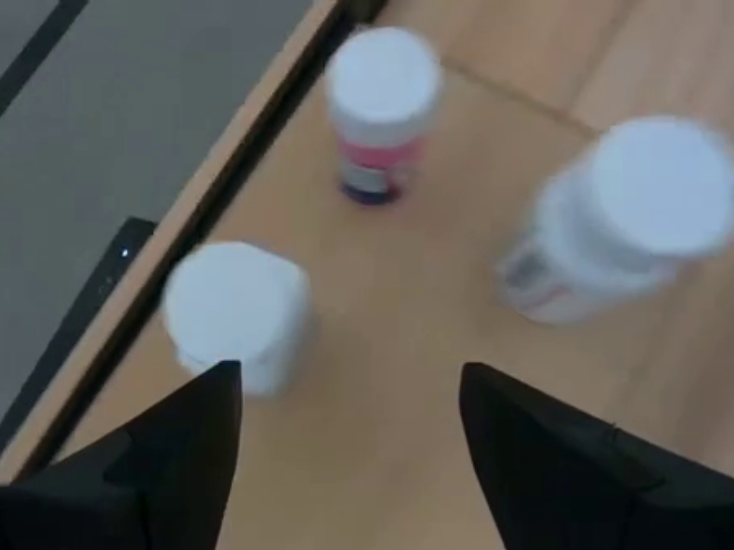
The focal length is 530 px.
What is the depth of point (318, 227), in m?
0.25
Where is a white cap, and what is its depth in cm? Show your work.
Location: (384, 66)
Edges: (328, 88), (439, 88)
Size in pixels = 439 − 328 = 111 px
Physical size ≈ 3.8 cm
Distance = focal length × physical size ÷ size in pixels = 530 × 3.8 ÷ 111 = 18.1 cm
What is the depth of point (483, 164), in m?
0.25
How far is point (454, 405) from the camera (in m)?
0.23
